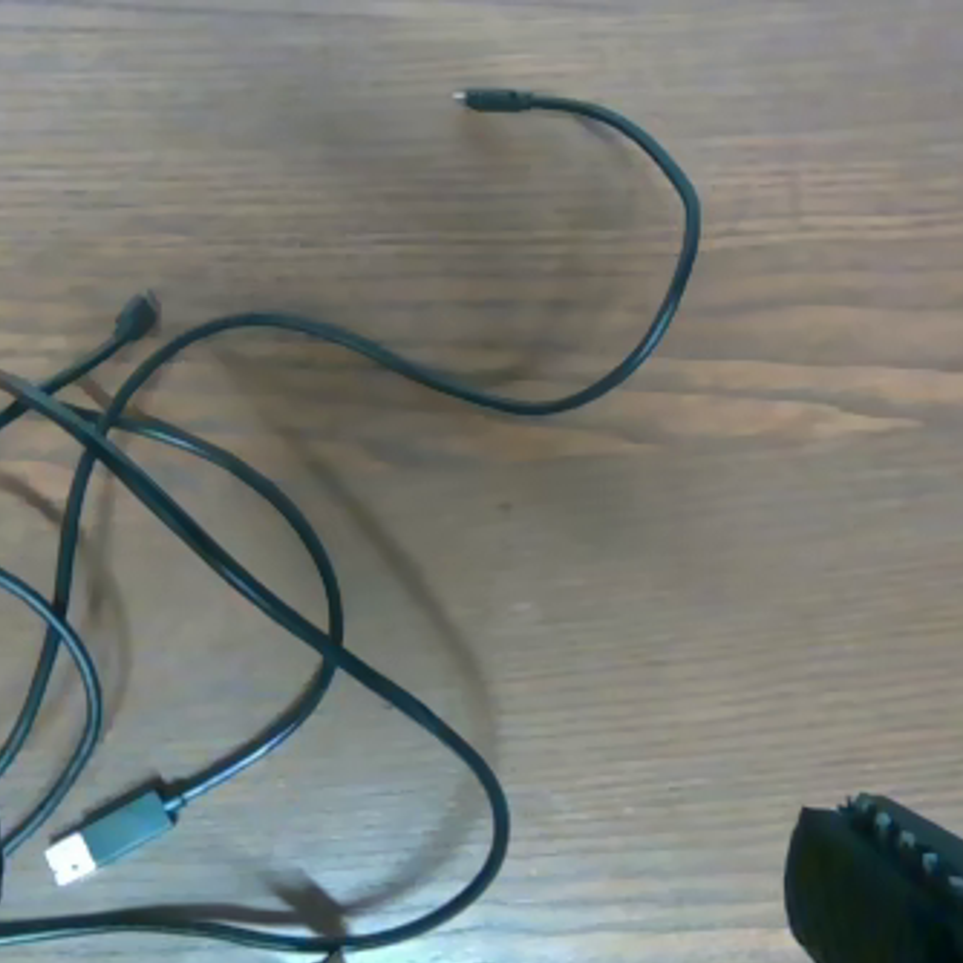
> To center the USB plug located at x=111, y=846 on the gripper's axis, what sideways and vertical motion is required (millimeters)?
left by 90 millimeters, then down by 149 millimeters
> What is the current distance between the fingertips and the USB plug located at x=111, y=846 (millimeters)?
229 millimeters
